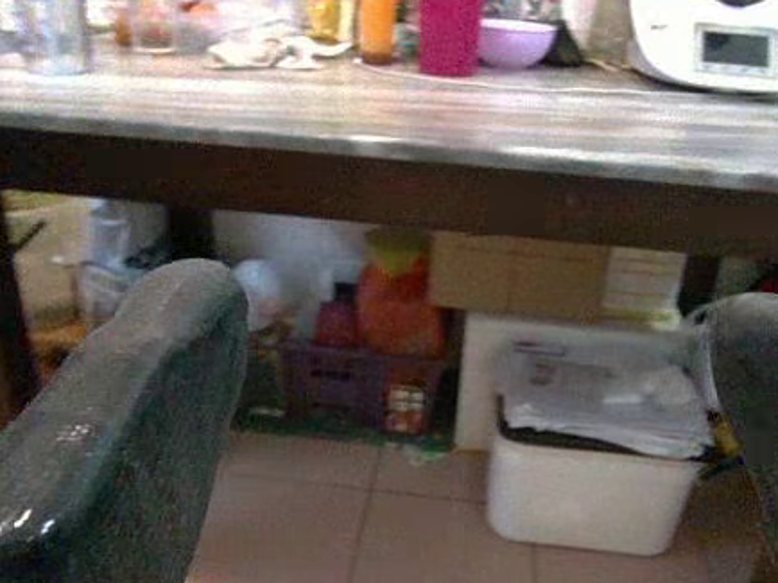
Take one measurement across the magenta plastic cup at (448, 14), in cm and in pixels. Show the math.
Actual size ≈ 8.0 cm
Edges: (419, 12), (480, 18)
Size in the image = √((480 − 419)² + (18 − 12)²) = 61 px
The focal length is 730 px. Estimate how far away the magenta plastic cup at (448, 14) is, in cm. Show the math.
Depth = focal length × actual size ÷ size in the image = 730 × 8.0 ÷ 61 = 95.7 cm
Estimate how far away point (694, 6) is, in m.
0.995
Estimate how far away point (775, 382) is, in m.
0.087
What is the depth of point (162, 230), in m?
1.292
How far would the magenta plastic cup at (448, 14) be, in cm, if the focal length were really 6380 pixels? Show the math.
Depth = focal length × actual size ÷ size in the image = 6380 × 8.0 ÷ 61 = 836.7 cm
